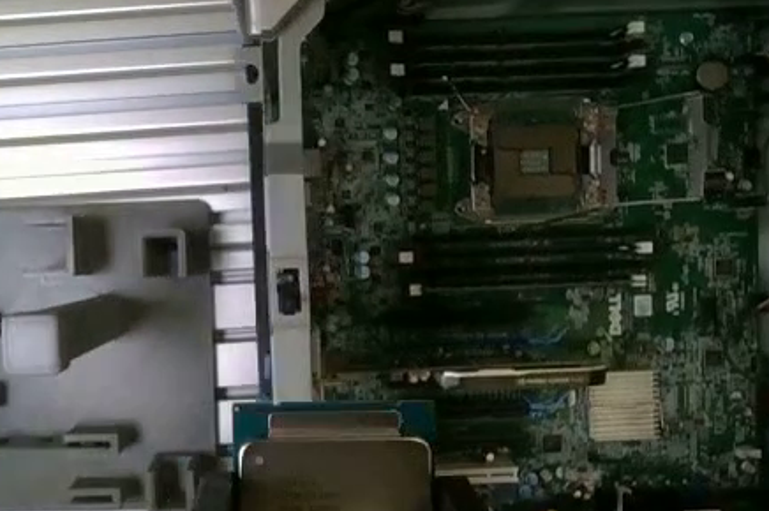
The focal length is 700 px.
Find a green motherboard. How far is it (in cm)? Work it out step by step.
Pixel: (537, 189)
Edge pixels: (529, 22), (545, 494)
Span in the image = sqrt((545 - 529)**2 + (494 - 22)**2) = 472 px
Physical span ~ 30.4 cm
Depth = focal length * physical span / span in the image = 700 * 30.4 / 472 = 45.1 cm
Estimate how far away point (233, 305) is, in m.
0.463
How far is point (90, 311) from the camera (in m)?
0.396
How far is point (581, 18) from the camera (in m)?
0.436
